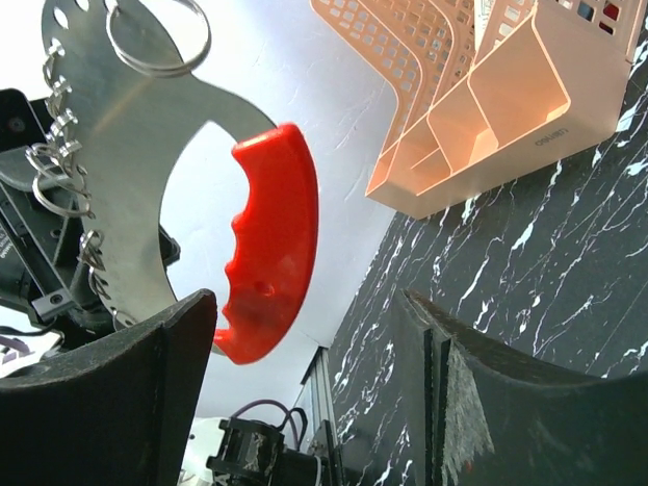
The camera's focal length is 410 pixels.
**quick q: the spot at [457, 55] farther from cam than the spot at [512, 141]? Answer yes or no.**
yes

**Calculate the distance from the spot at [221, 393] to the spot at [262, 179].**
approx. 32 inches

**Does the camera see the spot at [62, 248] at a greater distance than the spot at [387, 408]? Answer yes or no.**
no

**Quick one: depth of the spot at [221, 393]?**
approx. 33 inches

**Does the camera see the spot at [417, 199] from a shorter distance than the spot at [262, 179]? Answer yes or no.**
no

**Work out how far the spot at [512, 141] is from the spot at [457, 55].**
approx. 7 inches

